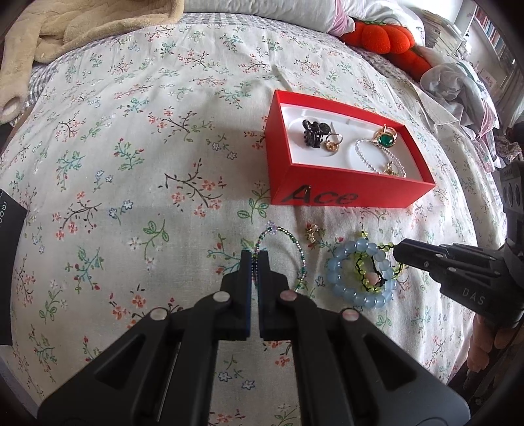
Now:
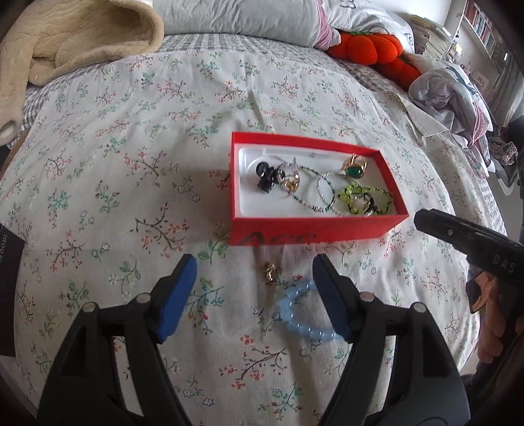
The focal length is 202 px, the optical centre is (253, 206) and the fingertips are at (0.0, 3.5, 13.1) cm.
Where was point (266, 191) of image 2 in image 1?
[312, 146]
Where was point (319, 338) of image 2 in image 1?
[362, 304]
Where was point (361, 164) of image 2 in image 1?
[392, 133]
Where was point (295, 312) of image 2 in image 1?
[341, 275]
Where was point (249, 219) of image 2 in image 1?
[305, 166]
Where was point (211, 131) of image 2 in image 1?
[243, 95]
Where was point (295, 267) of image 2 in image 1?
[337, 228]
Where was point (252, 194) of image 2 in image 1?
[298, 148]
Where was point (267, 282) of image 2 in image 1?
[310, 244]
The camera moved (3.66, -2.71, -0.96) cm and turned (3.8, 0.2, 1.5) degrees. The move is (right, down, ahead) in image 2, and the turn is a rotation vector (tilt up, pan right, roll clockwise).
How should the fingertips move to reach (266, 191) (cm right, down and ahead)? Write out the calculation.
In image 1: (312, 146)
Lens distortion: too large to triangulate
Depth by eye ≈ 17.8 cm
Right of the camera = (x − centre x) × depth ÷ focal length = (266 − 253) × 17.8 ÷ 202 = 1.1 cm
Down from the camera = (y − centre y) × depth ÷ focal length = (191 − 206) × 17.8 ÷ 202 = -1.3 cm
Offset = (right, down, depth) − fingertips = (1.1, -1.3, 17.8) − (0.0, 3.5, 13.1) = (1.1, -4.8, 4.7) cm
Between the fingers? no
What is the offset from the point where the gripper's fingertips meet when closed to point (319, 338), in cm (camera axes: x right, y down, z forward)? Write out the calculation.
In image 1: (362, 304)
Lens distortion: too large to triangulate
Depth by eye ≈ 14.5 cm
Right of the camera ≈ 5.9 cm
Down from the camera ≈ 11.7 cm
Offset = (right, down, depth) − fingertips = (5.9, 11.7, 14.5) − (0.0, 3.5, 13.1) = (5.9, 8.2, 1.4) cm
Between the fingers? no
